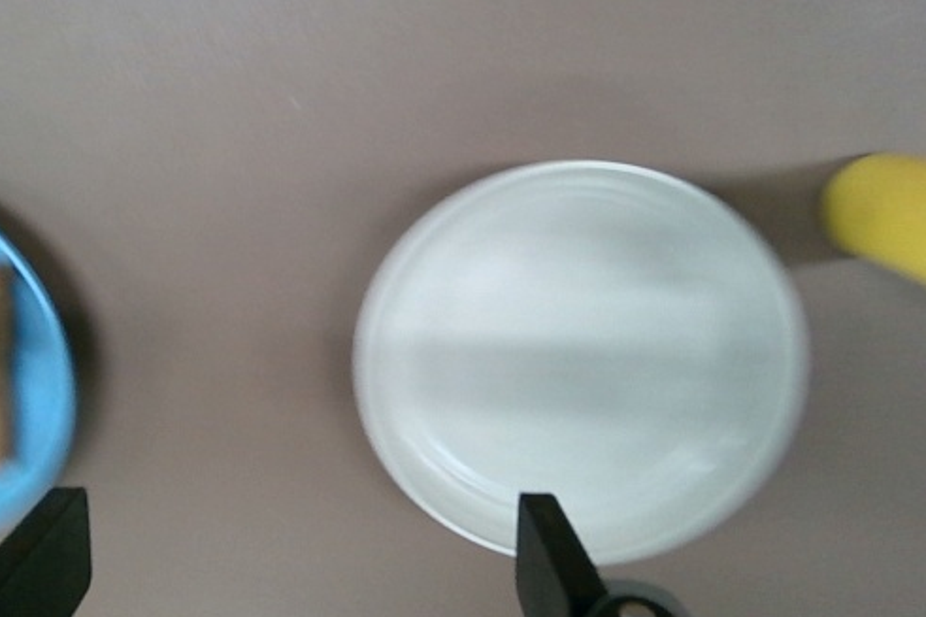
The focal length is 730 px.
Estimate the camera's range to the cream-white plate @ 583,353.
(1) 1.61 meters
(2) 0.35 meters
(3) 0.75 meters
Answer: (2) 0.35 meters
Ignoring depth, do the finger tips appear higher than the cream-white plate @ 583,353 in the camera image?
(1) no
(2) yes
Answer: (1) no
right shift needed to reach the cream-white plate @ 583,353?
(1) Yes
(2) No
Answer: (1) Yes
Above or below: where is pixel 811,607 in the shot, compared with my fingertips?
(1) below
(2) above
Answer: (1) below
